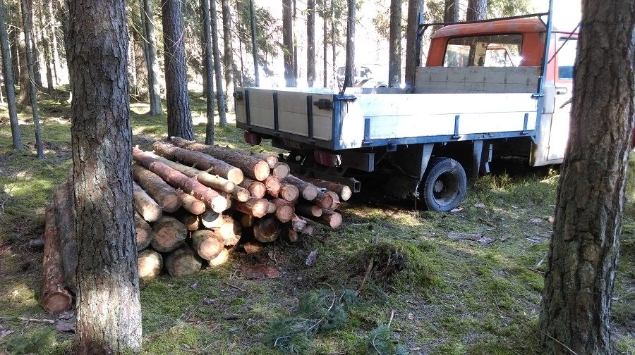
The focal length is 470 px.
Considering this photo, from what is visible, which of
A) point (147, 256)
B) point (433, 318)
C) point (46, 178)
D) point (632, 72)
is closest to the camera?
point (632, 72)

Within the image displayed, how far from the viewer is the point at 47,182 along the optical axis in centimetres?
808

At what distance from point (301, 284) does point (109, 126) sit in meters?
2.49

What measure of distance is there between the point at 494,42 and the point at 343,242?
475 cm

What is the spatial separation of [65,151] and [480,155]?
29.7ft

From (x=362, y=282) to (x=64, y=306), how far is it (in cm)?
262

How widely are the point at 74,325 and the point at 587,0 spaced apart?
4.37 m

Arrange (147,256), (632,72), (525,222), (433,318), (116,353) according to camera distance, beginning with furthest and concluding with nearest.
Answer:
1. (525,222)
2. (147,256)
3. (433,318)
4. (116,353)
5. (632,72)

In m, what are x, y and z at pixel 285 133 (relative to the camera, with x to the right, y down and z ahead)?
(-0.44, -0.60, 6.49)

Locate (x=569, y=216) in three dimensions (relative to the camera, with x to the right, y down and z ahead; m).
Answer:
(1.58, 0.25, 2.98)

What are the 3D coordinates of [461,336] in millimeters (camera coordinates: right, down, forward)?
(1111, 1231, 3658)

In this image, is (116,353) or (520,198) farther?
(520,198)

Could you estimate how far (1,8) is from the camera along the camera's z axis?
9.34 meters

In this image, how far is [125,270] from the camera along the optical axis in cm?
322

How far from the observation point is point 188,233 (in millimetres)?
5105

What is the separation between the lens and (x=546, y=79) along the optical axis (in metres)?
7.52

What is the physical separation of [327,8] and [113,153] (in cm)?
2254

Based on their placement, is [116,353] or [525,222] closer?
[116,353]

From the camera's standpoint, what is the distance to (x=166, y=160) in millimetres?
6680

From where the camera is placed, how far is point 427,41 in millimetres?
23859

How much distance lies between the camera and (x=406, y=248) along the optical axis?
481cm

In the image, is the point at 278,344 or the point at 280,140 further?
the point at 280,140

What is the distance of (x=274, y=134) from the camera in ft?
22.1
